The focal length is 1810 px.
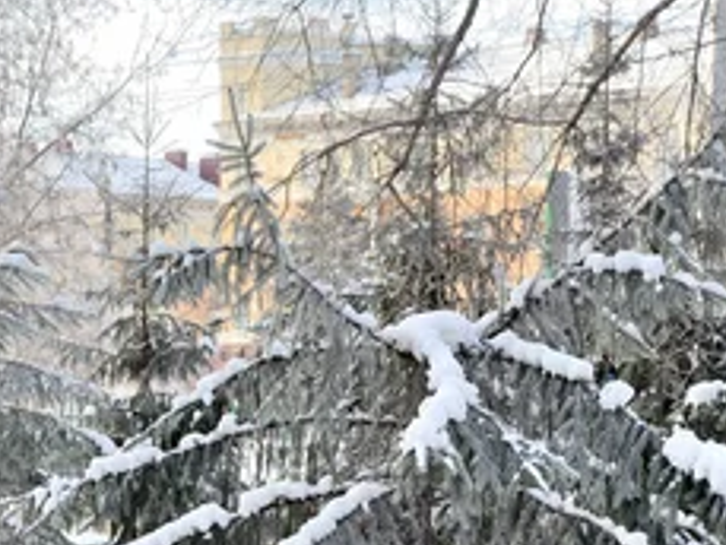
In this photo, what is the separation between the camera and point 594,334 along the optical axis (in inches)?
236

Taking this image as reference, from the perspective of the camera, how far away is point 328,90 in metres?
10.1

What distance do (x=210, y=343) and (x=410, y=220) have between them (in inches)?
87.8

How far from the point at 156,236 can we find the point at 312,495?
6794 mm

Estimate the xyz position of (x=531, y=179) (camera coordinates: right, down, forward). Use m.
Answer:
(0.99, -0.55, 10.74)

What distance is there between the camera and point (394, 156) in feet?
32.4

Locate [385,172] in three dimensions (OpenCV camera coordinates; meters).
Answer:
(0.12, -0.56, 10.07)

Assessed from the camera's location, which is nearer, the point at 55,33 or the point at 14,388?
the point at 14,388

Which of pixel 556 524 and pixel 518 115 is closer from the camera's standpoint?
pixel 556 524

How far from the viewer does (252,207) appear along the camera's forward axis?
5.72 m

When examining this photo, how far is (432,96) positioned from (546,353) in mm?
4166

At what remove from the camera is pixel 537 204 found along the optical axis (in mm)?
9590

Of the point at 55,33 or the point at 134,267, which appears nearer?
the point at 134,267

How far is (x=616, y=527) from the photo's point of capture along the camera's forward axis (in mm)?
5448

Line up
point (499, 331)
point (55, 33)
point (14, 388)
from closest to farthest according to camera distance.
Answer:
1. point (499, 331)
2. point (14, 388)
3. point (55, 33)

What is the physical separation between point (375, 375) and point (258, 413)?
0.51 meters

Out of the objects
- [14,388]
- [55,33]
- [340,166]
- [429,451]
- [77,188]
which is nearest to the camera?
[429,451]

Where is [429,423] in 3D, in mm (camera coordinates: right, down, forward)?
(180, 410, 4946)

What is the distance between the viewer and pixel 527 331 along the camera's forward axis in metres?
5.94

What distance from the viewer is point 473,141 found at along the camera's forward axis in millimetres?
9941

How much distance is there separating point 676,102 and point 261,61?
237 cm

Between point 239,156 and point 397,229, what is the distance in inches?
139

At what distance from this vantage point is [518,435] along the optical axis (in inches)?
207
